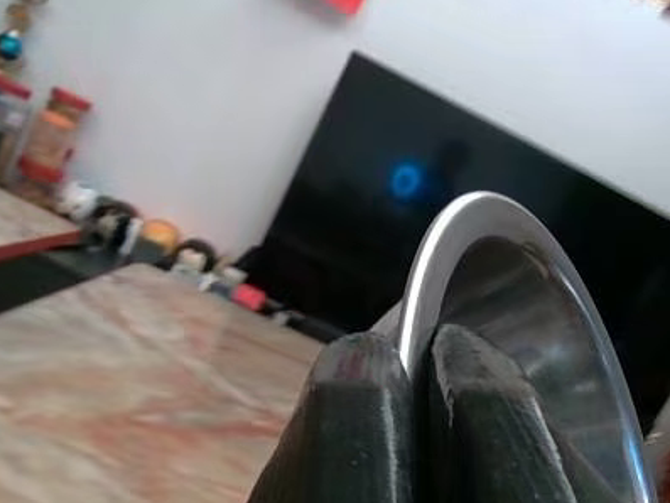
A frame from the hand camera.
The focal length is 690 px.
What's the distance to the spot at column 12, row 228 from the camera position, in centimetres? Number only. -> 89.7
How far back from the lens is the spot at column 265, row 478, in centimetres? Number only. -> 6.9
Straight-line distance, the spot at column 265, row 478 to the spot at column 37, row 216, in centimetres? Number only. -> 102.5
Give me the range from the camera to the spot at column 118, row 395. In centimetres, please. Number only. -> 54.7
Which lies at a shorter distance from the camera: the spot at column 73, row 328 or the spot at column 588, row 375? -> spot at column 588, row 375
